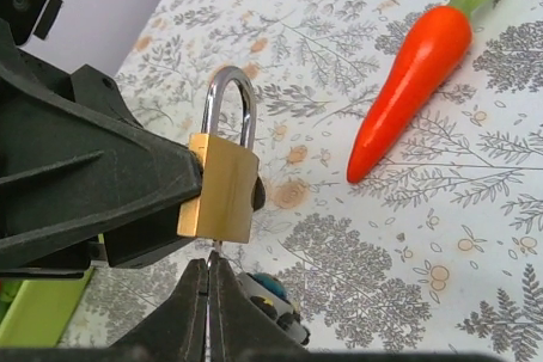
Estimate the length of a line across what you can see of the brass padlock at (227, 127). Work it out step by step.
Real size ~ 5.6 cm
Opposite edges: (212, 238), (236, 67)
Size in pixels = sqrt((236 - 212)**2 + (238 - 67)**2) = 173 px
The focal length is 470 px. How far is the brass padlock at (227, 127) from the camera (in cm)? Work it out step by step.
Distance from the camera = focal length * real size / size in pixels = 470 * 5.6 / 173 = 15.2 cm
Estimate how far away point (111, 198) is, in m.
0.145
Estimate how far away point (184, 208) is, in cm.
13.9
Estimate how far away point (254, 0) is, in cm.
57.1
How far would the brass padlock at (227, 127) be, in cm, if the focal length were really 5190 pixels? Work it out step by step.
Distance from the camera = focal length * real size / size in pixels = 5190 * 5.6 / 173 = 168.0 cm
